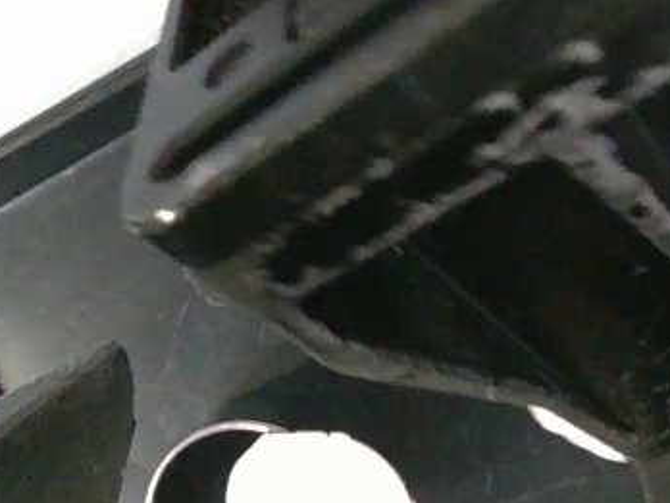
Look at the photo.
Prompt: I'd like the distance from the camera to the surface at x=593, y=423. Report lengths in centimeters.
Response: Its depth is about 9.6 cm.

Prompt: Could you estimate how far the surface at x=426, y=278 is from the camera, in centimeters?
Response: Close to 7.0 cm.

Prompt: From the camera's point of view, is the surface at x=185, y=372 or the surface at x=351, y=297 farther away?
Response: the surface at x=185, y=372

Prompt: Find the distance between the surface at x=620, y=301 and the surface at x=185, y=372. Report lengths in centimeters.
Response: Around 23.8 cm.

